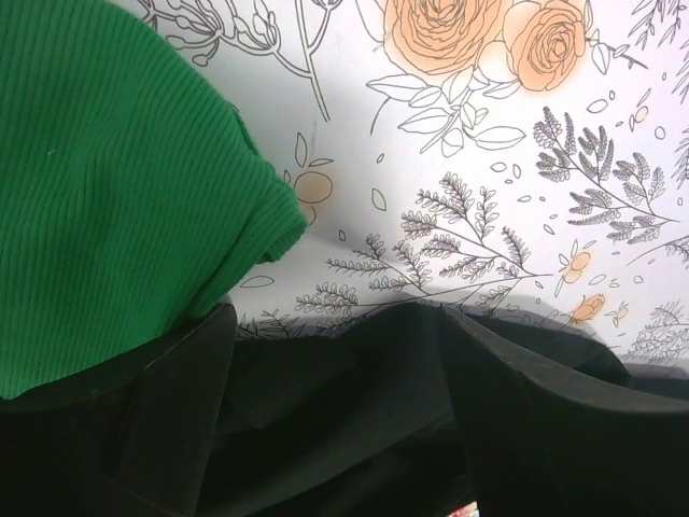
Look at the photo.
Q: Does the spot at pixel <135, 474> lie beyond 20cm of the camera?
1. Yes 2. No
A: 2. No
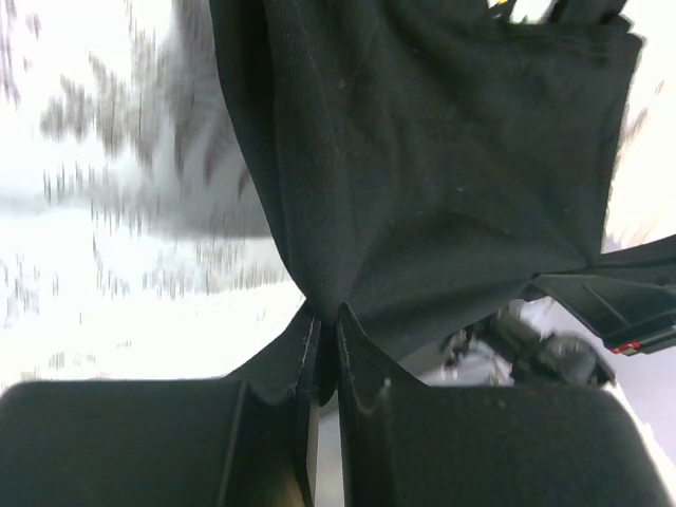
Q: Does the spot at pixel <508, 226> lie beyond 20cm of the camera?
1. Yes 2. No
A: 1. Yes
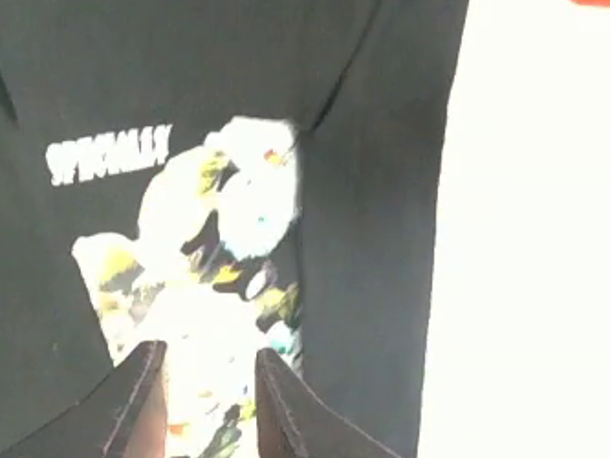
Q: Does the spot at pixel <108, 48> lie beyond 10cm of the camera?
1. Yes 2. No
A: 1. Yes
